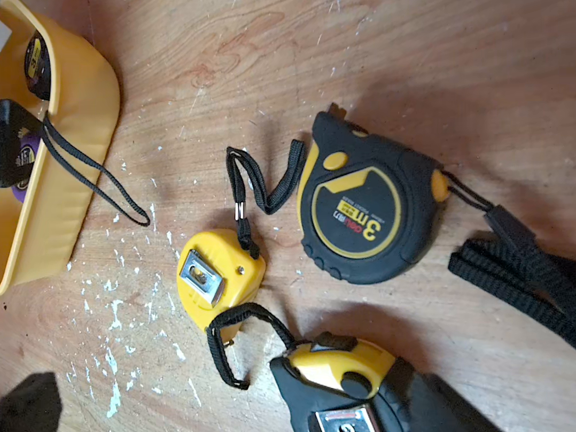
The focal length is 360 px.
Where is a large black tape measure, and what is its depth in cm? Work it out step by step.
Location: (373, 195)
Edges: (324, 270), (394, 141)
Size in the image = sqrt((394 - 324)**2 + (270 - 141)**2) = 147 px
Actual size ~ 6.0 cm
Depth = focal length * actual size / size in the image = 360 * 6.0 / 147 = 14.7 cm
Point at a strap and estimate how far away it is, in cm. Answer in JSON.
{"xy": [269, 200], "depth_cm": 21.8}
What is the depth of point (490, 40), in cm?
15.2
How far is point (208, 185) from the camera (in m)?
0.255
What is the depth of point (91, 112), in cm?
29.7
